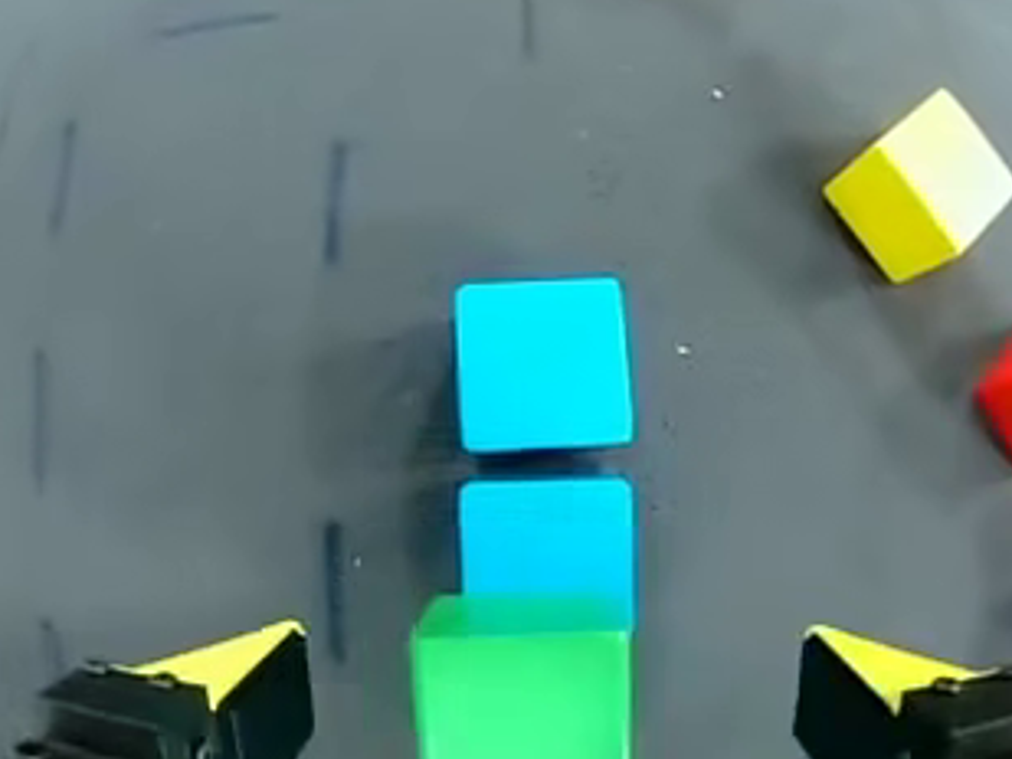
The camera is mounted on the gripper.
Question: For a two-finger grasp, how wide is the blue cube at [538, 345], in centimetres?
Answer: about 3.0 cm

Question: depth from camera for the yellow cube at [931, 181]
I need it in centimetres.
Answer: about 12.8 cm

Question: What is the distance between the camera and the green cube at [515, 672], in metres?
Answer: about 0.087 m

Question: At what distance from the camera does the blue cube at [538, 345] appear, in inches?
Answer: about 4.7 in

